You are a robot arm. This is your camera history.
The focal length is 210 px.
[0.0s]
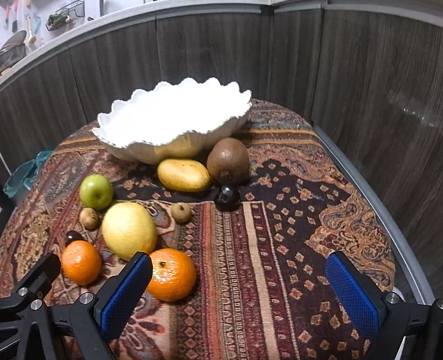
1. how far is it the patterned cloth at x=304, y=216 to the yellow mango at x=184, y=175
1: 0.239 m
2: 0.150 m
2
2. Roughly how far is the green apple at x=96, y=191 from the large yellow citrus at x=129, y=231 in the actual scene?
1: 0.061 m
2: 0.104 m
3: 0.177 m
2
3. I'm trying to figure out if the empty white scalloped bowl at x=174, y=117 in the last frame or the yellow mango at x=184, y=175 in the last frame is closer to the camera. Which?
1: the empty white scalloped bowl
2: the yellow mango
2
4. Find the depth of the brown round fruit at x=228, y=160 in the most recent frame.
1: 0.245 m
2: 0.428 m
1
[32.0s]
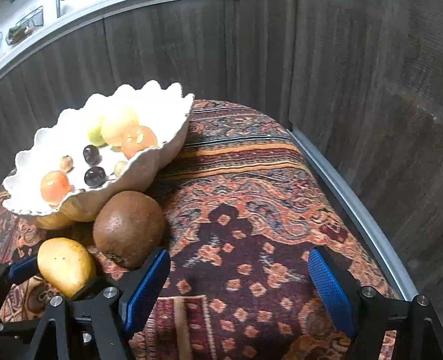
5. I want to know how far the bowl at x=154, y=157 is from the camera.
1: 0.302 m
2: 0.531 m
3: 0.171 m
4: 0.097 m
3
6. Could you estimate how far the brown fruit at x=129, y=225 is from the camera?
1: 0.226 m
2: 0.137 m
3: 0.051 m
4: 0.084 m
2
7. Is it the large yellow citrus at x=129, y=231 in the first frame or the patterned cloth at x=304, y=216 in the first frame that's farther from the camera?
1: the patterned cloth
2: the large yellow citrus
1
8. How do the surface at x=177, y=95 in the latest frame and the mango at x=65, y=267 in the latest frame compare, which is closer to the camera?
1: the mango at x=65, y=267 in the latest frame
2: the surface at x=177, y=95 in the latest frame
1
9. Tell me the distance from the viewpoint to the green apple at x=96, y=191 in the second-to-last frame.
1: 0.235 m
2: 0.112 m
1
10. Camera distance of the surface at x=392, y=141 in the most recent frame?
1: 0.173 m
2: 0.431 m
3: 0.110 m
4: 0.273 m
1
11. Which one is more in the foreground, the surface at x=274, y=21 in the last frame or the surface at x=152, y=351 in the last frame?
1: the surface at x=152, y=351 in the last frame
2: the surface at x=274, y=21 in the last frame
1
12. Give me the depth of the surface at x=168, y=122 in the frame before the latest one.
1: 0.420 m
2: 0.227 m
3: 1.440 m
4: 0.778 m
1
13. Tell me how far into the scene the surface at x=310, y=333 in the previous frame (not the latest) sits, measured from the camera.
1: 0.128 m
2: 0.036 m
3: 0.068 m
1
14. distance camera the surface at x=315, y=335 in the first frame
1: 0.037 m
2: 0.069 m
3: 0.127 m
3
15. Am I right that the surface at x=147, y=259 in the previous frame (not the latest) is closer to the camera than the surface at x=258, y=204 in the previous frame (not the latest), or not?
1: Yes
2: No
1
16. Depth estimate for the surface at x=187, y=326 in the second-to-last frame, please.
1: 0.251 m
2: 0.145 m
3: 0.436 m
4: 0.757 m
2
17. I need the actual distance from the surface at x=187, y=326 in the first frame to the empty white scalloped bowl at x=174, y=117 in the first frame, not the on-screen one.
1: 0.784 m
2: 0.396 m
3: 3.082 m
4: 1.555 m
2
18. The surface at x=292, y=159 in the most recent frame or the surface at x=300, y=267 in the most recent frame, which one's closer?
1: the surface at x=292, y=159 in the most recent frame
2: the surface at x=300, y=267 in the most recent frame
2
